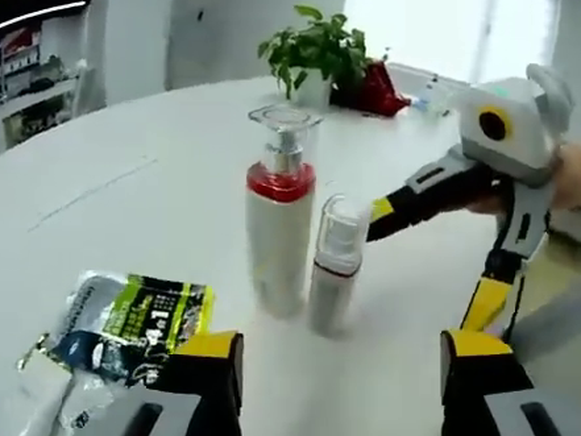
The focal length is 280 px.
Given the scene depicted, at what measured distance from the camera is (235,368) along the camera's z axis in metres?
0.09

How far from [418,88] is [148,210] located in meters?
2.23

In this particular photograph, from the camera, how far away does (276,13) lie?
2.20 m

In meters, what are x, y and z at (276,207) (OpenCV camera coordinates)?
(-0.009, -0.006, 0.170)

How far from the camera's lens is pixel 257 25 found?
7.681ft

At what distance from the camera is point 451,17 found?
1499 mm

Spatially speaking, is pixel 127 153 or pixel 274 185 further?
pixel 127 153

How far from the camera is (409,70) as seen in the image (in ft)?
6.19

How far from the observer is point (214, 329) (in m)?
0.22

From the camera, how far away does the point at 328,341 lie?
219mm

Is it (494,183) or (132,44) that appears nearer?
(494,183)

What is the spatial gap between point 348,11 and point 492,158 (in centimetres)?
247.2

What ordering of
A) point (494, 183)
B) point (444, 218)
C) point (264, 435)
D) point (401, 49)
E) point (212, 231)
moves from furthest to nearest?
1. point (401, 49)
2. point (444, 218)
3. point (212, 231)
4. point (494, 183)
5. point (264, 435)

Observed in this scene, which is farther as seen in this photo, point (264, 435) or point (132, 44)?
point (132, 44)

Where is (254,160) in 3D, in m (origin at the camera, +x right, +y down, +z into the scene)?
(-0.066, -0.103, 0.495)

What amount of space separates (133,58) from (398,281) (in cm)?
295.4

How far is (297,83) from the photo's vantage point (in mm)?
836

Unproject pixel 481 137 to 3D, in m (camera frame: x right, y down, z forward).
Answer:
(0.135, -0.058, 0.161)

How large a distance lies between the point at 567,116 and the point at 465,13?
2.31 metres

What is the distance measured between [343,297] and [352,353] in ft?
0.21

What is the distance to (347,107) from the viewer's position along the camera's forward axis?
3.064 feet

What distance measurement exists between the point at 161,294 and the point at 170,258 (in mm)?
51

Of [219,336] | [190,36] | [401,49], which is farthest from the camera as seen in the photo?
[190,36]
